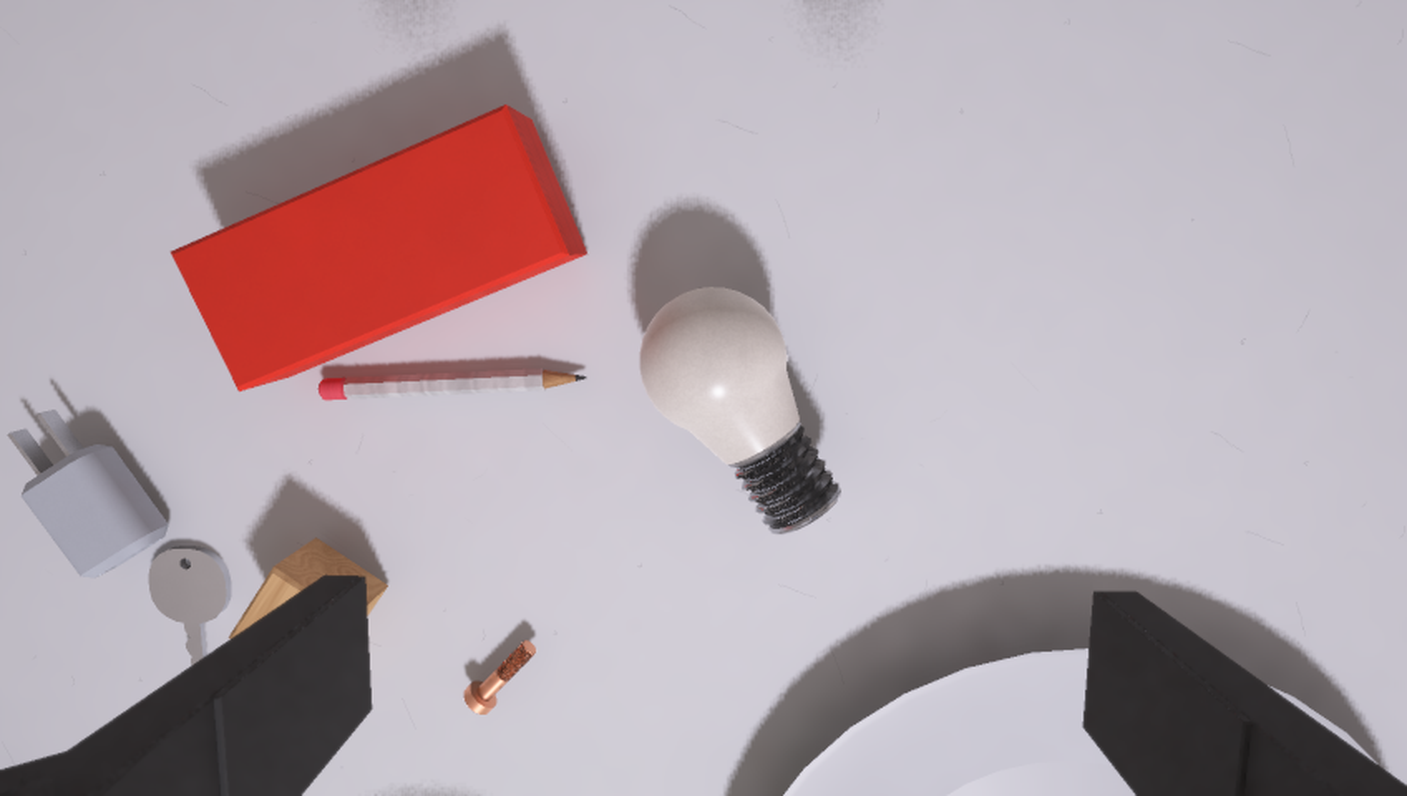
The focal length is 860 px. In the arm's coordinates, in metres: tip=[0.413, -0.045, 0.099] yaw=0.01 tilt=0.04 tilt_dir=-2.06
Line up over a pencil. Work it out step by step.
Pencil: at (443, 383)
Going straight down, the gripper lands at: (734, 455)
Gap right in the image ≈ -0.094 m
Gap up in the image ≈ 0.015 m
Image right, in the arm's axes = (cos(yaw), sin(yaw)) = (cos(0.01), sin(0.01)) = (1.000, 0.010)
Image up, in the arm's axes = (-sin(yaw), cos(yaw)) = (-0.010, 1.000)
Move = gap right × image right + gap up × image up = -0.094 × (1.000, 0.010) + 0.015 × (-0.010, 1.000) = (-0.094, 0.014) m
Target = tip + move = (0.413, -0.045) + (-0.094, 0.014) = (0.319, -0.031) m
Distance to move = √((-0.094)² + 0.014²) = 0.095 m
Lined up before the move (within 0.02 m)? 0.095 ≥ 0.02, so no
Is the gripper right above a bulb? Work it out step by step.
Bulb: at (737, 400)
Going straight down, the gripper lands at: (734, 455)
Gap right in the image ≈ 0.000 m
Gap up in the image ≈ 0.018 m
Image right, in the arm's axes = (cos(yaw), sin(yaw)) = (cos(0.01), sin(0.01)) = (1.000, 0.010)
Image up, in the arm's axes = (-sin(yaw), cos(yaw)) = (-0.010, 1.000)
Move = gap right × image right + gap up × image up = 0.000 × (1.000, 0.010) + 0.018 × (-0.010, 1.000) = (0.000, 0.018) m
Target = tip + move = (0.413, -0.045) + (0.000, 0.018) = (0.413, -0.027) m
Distance to move = √(0.000² + 0.018²) = 0.018 m
Lined up (within 0.02 m)? 0.018 < 0.02, so yes
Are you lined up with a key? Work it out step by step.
Key: at (189, 591)
Going straight down, the gripper lands at: (734, 455)
Gap right in the image ≈ -0.187 m
Gap up in the image ≈ -0.059 m
Image right, in the arm's axes = (cos(yaw), sin(yaw)) = (cos(0.01), sin(0.01)) = (1.000, 0.010)
Image up, in the arm's axes = (-sin(yaw), cos(yaw)) = (-0.010, 1.000)
Move = gap right × image right + gap up × image up = -0.187 × (1.000, 0.010) + (-0.059) × (-0.010, 1.000) = (-0.186, -0.061) m
Target = tip + move = (0.413, -0.045) + (-0.186, -0.061) = (0.227, -0.106) m
Distance to move = √((-0.186)² + (-0.061)²) = 0.196 m
Lined up (within 0.02 m)? 0.196 ≥ 0.02, so no
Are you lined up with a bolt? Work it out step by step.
Bolt: at (488, 689)
Going straight down, the gripper lands at: (734, 455)
Gap right in the image ≈ -0.082 m
Gap up in the image ≈ -0.089 m
Image right, in the arm's axes = (cos(yaw), sin(yaw)) = (cos(0.01), sin(0.01)) = (1.000, 0.010)
Image up, in the arm's axes = (-sin(yaw), cos(yaw)) = (-0.010, 1.000)
Move = gap right × image right + gap up × image up = -0.082 × (1.000, 0.010) + (-0.089) × (-0.010, 1.000) = (-0.081, -0.090) m
Target = tip + move = (0.413, -0.045) + (-0.081, -0.090) = (0.332, -0.135) m
Distance to move = √((-0.081)² + (-0.090)²) = 0.121 m
Lined up (within 0.02 m)? 0.121 ≥ 0.02, so no
